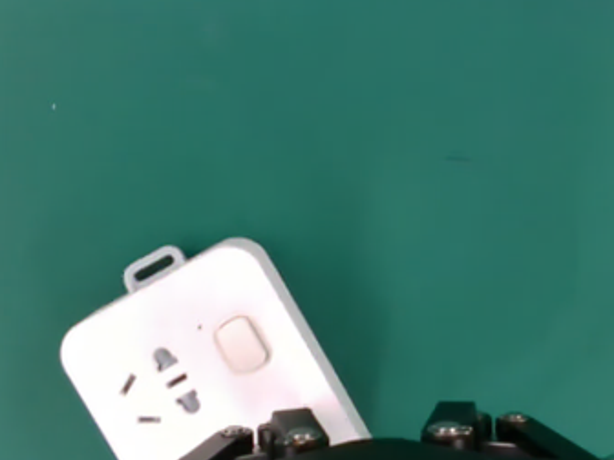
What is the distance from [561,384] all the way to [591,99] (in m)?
0.106

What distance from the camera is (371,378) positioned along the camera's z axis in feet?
1.005

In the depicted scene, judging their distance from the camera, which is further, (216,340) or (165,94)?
(165,94)

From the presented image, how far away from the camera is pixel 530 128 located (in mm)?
294

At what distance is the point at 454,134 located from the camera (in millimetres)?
296

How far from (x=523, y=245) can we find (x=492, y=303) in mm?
25

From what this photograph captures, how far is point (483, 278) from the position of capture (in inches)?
11.83

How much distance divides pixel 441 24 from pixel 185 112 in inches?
3.83

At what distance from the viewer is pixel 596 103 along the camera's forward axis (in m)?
0.292

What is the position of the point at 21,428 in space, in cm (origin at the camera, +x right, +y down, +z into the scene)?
(-10.3, 7.2, 31.5)

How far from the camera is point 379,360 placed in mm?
306

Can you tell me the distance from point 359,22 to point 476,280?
0.103m

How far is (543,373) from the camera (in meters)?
0.303

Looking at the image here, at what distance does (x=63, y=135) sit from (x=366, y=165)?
109mm

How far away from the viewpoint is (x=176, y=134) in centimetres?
30.1

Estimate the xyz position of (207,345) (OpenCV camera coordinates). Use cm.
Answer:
(-3.3, 3.8, 28.0)

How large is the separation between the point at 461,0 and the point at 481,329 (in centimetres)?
12.0

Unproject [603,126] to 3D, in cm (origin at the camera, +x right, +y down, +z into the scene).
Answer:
(10.8, -3.8, 29.2)

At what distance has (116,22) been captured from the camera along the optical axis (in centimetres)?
29.9

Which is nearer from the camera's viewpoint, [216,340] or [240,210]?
[216,340]
